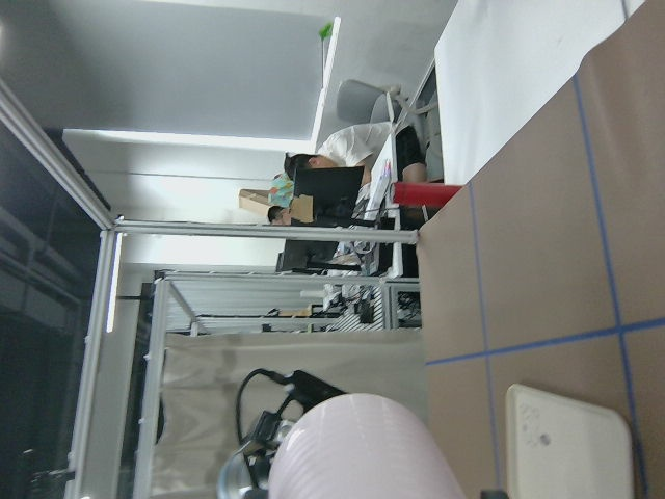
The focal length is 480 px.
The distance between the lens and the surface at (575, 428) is 736 mm.
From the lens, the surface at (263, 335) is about 1962 mm away.
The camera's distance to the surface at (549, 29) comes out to 1025 mm.
